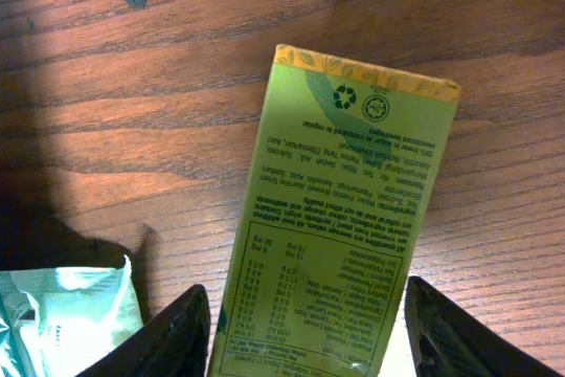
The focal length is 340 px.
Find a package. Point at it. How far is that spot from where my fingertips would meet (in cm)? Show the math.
Where the fingertips would meet: pixel (298, 311), depth ≈ 9.5 cm
Package: pixel (357, 118), depth ≈ 7.2 cm
Forward = object depth - fingertip depth = 7.2 - 9.5 = -2.3 cm
Right of the fingertips ≈ 1.2 cm
Down from the fingertips ≈ -4.9 cm
Distance = √(forward² + right² + down²) = √((-2.3)² + 1.2² + (-4.9)²) = 5.5 cm
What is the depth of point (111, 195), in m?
0.14
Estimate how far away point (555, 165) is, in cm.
11.6
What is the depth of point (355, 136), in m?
0.07
